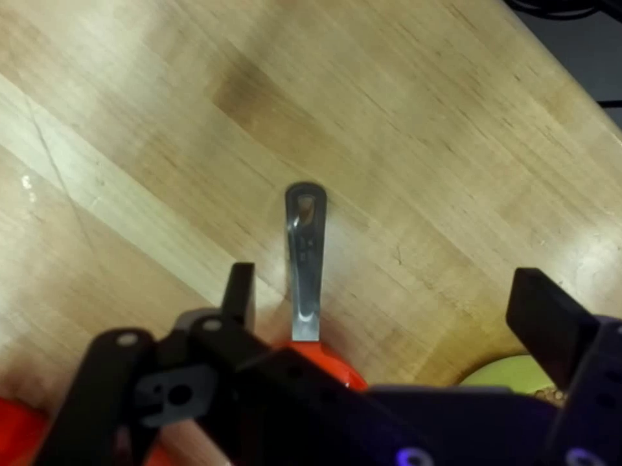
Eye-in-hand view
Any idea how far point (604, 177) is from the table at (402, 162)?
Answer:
10.8 cm
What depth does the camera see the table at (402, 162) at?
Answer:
24.0 cm
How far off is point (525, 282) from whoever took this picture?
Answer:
15.2 cm
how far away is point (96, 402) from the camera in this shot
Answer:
8.6 cm
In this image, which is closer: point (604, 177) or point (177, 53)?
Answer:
point (177, 53)
